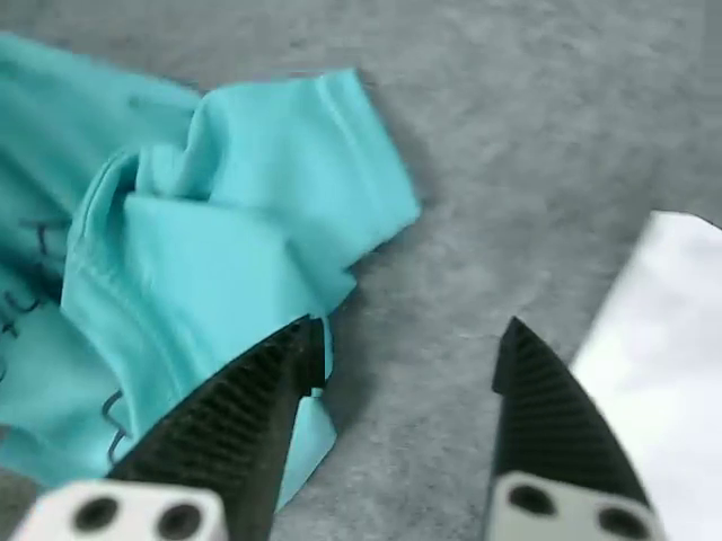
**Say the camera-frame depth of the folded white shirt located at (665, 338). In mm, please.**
Estimated at 210 mm.

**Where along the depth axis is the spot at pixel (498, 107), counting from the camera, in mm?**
It's roughly 207 mm from the lens.

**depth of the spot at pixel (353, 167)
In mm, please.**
Maybe 208 mm.

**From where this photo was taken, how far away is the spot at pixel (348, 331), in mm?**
229 mm from the camera.

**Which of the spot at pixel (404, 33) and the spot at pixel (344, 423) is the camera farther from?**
the spot at pixel (344, 423)

